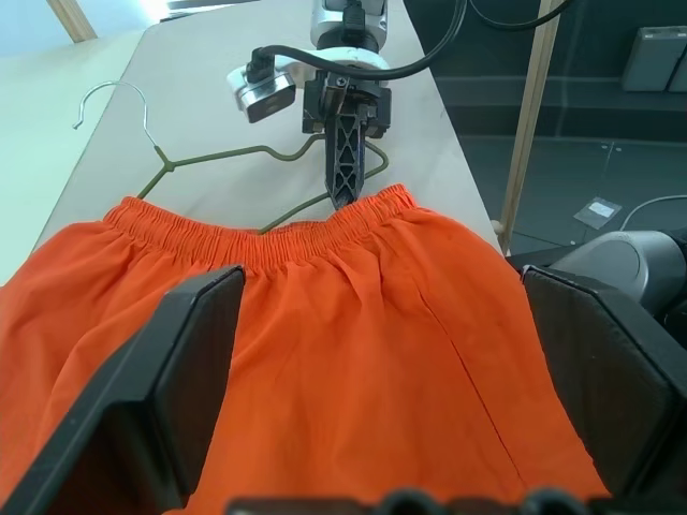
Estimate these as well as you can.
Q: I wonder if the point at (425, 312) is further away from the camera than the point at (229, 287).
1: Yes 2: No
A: 1: Yes
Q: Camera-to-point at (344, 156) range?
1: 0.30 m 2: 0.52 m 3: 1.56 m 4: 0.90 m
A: 1: 0.30 m
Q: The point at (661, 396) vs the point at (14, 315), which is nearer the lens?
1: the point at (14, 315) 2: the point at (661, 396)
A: 2: the point at (661, 396)
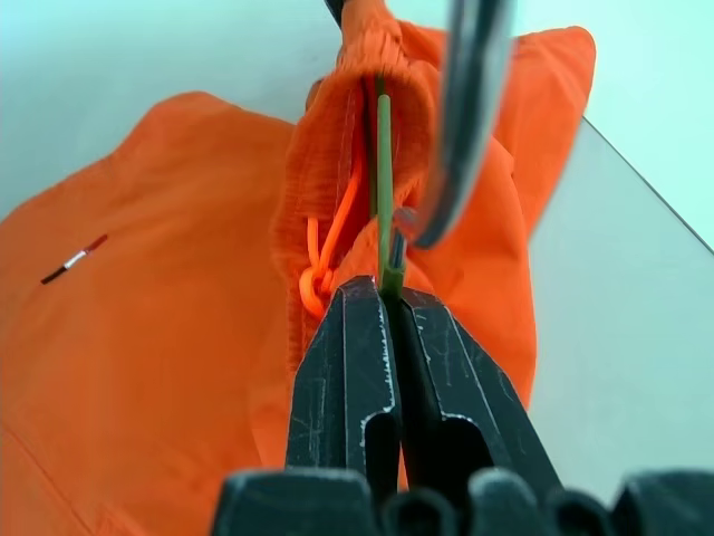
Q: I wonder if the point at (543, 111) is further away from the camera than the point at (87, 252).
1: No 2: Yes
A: 2: Yes
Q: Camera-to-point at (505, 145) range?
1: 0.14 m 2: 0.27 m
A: 2: 0.27 m
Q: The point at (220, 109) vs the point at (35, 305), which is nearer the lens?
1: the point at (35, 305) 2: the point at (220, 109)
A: 1: the point at (35, 305)
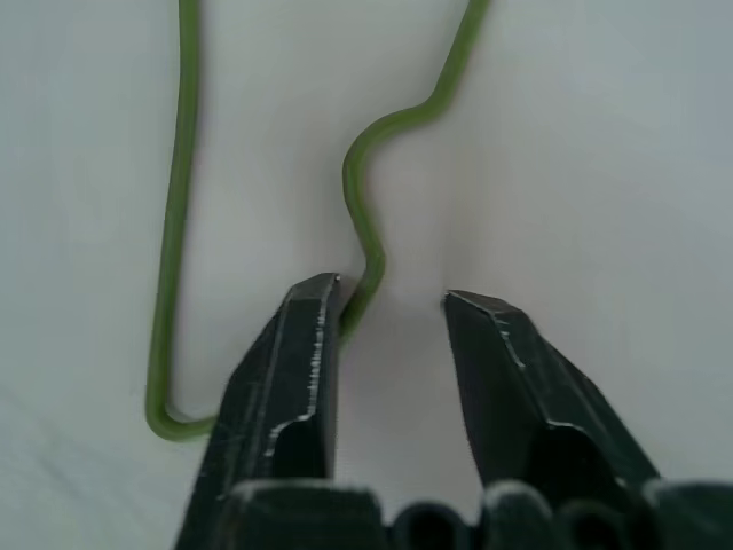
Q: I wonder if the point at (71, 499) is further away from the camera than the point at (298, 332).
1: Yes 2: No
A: 1: Yes
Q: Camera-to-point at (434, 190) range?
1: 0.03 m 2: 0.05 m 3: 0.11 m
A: 3: 0.11 m
